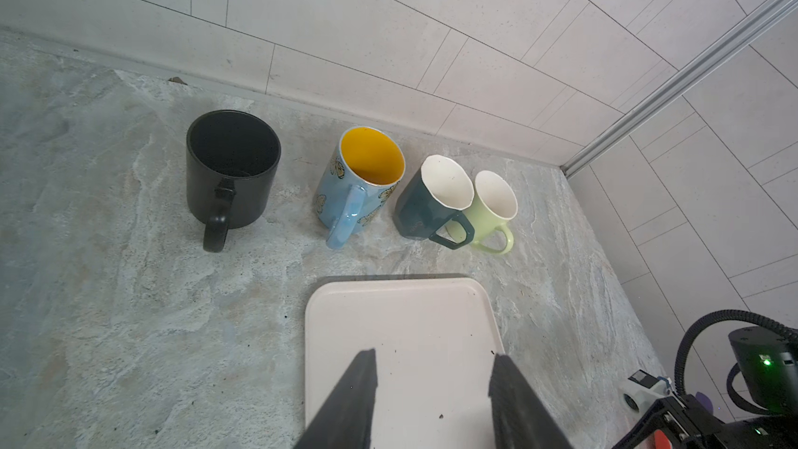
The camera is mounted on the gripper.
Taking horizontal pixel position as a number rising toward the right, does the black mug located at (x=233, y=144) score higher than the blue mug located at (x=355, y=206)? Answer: no
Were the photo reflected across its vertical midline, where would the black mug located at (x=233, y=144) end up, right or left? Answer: right
